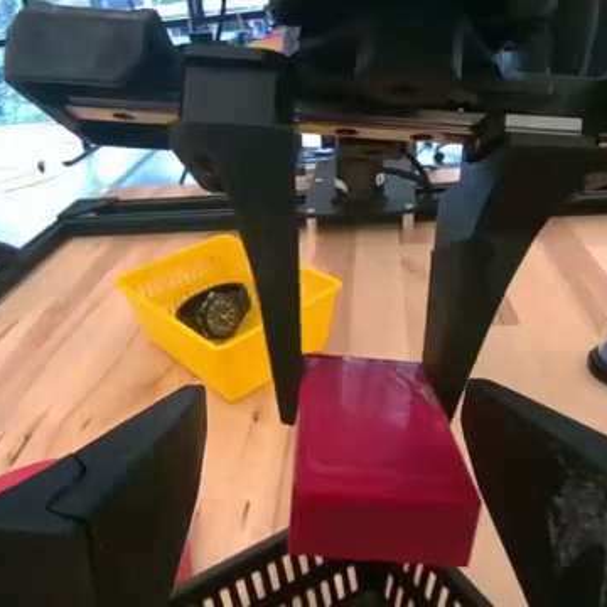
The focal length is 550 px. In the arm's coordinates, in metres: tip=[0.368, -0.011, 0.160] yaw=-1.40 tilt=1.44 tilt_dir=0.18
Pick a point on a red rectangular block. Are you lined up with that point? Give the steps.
Red rectangular block: at (376, 456)
Going straight down, the gripper lands at: (344, 437)
Gap right in the picture ≈ 0.006 m
Gap up in the picture ≈ -0.006 m
Picture right, in the arm's axes = (cos(yaw), sin(yaw)) = (cos(-1.40), sin(-1.40)) = (0.170, -0.985)
Picture up, in the arm's axes = (-sin(yaw), cos(yaw)) = (0.985, 0.170)
Move = gap right × picture right + gap up × picture up = 0.006 × (0.170, -0.985) + (-0.006) × (0.985, 0.170) = (-0.005, -0.007) m
Goal = tip + move = (0.368, -0.011) + (-0.005, -0.007) = (0.363, -0.018) m
Distance to move = √((-0.005)² + (-0.007)²) = 0.009 m
Lined up (within 0.02 m)? 0.009 < 0.02, so yes
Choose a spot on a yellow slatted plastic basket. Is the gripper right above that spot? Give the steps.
Yellow slatted plastic basket: at (154, 312)
Going straight down, the gripper lands at: (344, 437)
Gap right in the picture ≈ -0.122 m
Gap up in the picture ≈ 0.267 m
Picture right, in the arm's axes = (cos(yaw), sin(yaw)) = (cos(-1.40), sin(-1.40)) = (0.170, -0.985)
Picture up, in the arm's axes = (-sin(yaw), cos(yaw)) = (0.985, 0.170)
Move = gap right × picture right + gap up × picture up = -0.122 × (0.170, -0.985) + 0.267 × (0.985, 0.170) = (0.242, 0.166) m
Goal = tip + move = (0.368, -0.011) + (0.242, 0.166) = (0.610, 0.155) m
Distance to move = √(0.242² + 0.166²) = 0.293 m
Lined up (within 0.02 m)? 0.293 ≥ 0.02, so no
